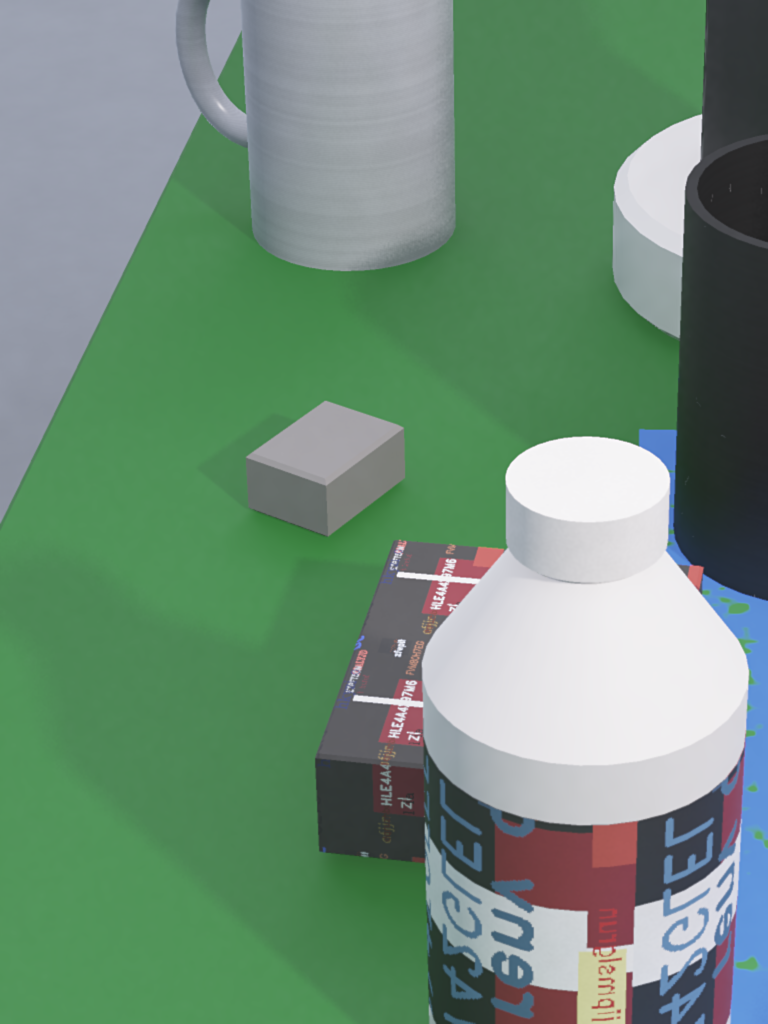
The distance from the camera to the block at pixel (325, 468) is 77.5 centimeters.
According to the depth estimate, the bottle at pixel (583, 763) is 52.9 centimeters from the camera.
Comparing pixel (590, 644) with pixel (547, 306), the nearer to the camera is pixel (590, 644).
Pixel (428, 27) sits 88.1 centimeters from the camera.
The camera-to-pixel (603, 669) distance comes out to 52.9 centimeters.
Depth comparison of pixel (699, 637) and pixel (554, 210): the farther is pixel (554, 210).
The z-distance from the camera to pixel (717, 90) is 85.1 centimeters.
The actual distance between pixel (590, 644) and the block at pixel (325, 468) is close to 25.4 centimeters.
